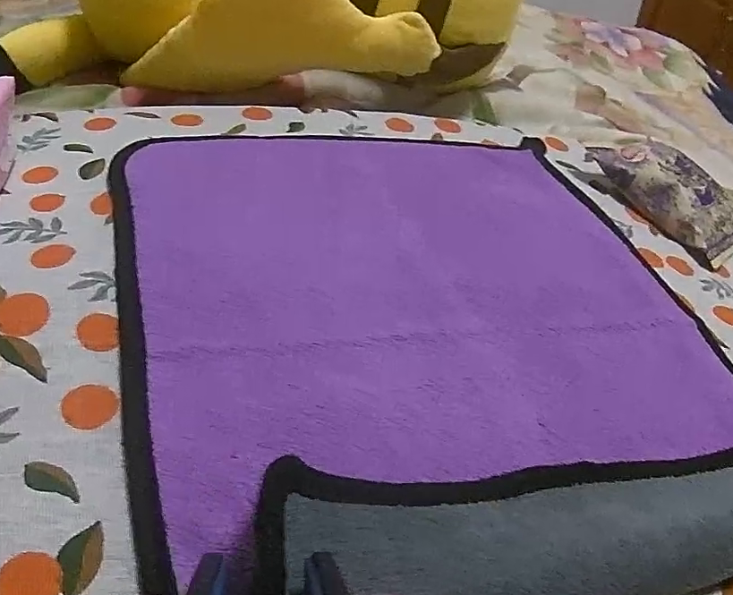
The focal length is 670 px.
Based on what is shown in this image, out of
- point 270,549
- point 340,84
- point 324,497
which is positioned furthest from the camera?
point 340,84

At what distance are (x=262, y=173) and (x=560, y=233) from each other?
0.174 metres

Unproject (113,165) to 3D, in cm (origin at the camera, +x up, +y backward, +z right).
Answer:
(7.7, -34.7, -13.7)

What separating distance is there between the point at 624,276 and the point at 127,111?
1.087ft

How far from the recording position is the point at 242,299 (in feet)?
0.888

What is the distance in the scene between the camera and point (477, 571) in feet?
0.559

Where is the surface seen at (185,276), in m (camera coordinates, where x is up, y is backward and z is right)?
(0.010, -0.277, -0.076)

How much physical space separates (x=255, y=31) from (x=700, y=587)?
1.374ft

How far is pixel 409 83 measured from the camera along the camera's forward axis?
59.1cm

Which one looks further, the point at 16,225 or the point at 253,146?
the point at 253,146

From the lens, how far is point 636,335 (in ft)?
1.034

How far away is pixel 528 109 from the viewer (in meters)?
0.632

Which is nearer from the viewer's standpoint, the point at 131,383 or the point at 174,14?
the point at 131,383

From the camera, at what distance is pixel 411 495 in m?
0.196

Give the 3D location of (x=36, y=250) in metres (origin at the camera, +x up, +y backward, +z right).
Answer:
(0.026, -0.281, -0.150)

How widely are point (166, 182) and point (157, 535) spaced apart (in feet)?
0.695

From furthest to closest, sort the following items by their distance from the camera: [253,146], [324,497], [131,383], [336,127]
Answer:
[336,127], [253,146], [131,383], [324,497]

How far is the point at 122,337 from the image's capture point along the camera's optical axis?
24.0 centimetres

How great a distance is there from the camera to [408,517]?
18.3 centimetres

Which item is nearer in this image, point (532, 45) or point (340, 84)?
point (340, 84)

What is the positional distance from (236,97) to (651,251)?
1.040 feet

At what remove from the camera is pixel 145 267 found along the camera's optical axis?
10.89 inches

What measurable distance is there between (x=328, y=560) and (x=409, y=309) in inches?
6.83
